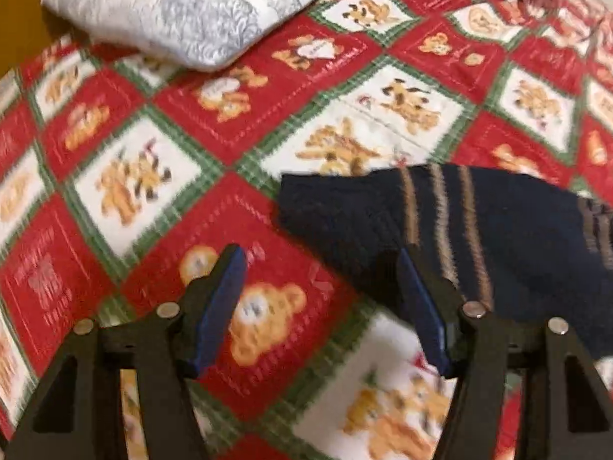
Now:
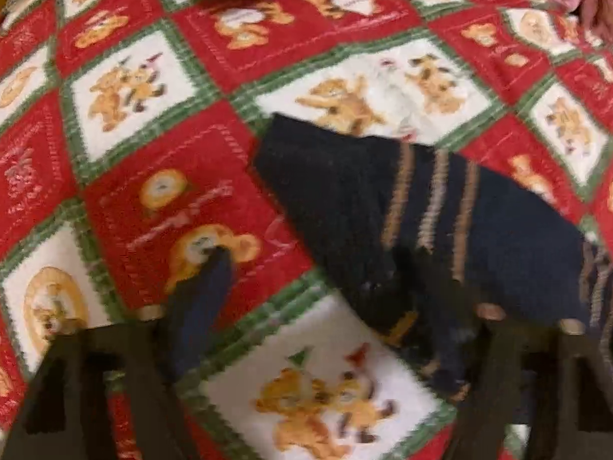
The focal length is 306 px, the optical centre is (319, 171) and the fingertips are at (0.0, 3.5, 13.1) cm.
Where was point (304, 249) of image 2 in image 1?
[346, 284]
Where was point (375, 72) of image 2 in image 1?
[356, 110]
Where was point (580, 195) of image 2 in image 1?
[565, 162]
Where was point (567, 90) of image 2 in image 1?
[526, 71]
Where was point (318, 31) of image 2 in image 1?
[295, 85]
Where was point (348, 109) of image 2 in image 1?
[344, 152]
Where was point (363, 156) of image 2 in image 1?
[371, 191]
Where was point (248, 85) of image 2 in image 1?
[249, 152]
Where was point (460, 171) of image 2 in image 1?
[455, 179]
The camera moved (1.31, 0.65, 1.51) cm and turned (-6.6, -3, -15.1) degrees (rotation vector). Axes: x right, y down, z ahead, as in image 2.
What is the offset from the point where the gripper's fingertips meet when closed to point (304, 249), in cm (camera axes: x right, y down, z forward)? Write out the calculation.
In image 1: (346, 284)
Lens distortion: small
With the camera's turn undone = (346, 284) rotated by (6.6, 3, 15.1) degrees = (336, 251)
Disparity in x = 336 - 304 = 32 px
Pixels from centre = 336 - 319 = 17 px
Depth = (focal length × move right - pixels from centre × move ahead) / disparity = (306 × 1.31 - 17 × 1.51) / 32 = (400.86 - 25.67) / 32 = 375.19 / 32 = 11.7 cm
Right of the camera = (x - centre x) × depth / focal length = (304 - 319) × 11.7 / 306 = -0.6 cm
Down from the camera = (y - centre y) × depth / focal length = (249 - 171) × 11.7 / 306 = 3.0 cm
Offset = (right, down, depth) - fingertips = (-0.6, 3.0, 11.7) - (0.0, 3.5, 13.1) = (-0.6, -0.5, -1.4) cm
Between the fingers? yes
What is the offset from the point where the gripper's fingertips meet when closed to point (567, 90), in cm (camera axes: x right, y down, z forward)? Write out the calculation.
In image 1: (526, 71)
Lens distortion: too large to triangulate
Depth by eye ≈ 19.8 cm
Right of the camera ≈ 21.9 cm
Down from the camera ≈ -7.1 cm
Offset = (right, down, depth) - fingertips = (21.9, -7.1, 19.8) - (0.0, 3.5, 13.1) = (21.9, -10.6, 6.7) cm
Between the fingers? no
